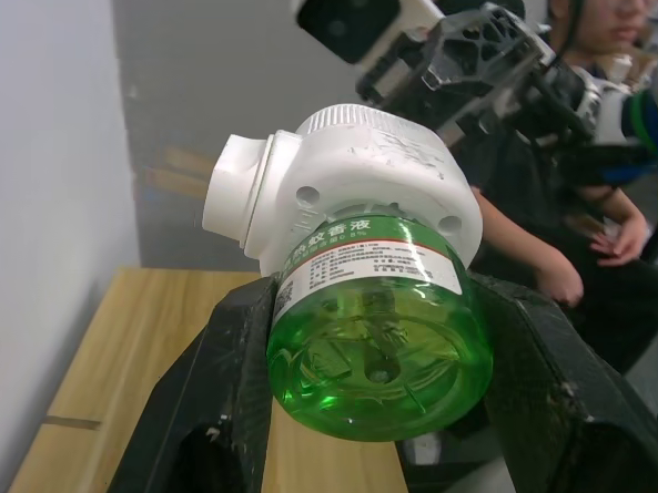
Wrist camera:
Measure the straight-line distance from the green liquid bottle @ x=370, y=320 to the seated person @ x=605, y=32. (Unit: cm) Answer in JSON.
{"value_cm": 111.0}
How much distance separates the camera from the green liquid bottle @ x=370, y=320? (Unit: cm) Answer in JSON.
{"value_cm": 7.3}
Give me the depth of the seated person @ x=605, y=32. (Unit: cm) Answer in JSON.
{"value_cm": 90.6}
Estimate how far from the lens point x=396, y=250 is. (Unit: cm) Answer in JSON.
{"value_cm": 7.9}
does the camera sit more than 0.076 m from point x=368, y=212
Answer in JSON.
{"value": true}
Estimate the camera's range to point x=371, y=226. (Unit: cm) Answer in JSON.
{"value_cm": 8.6}
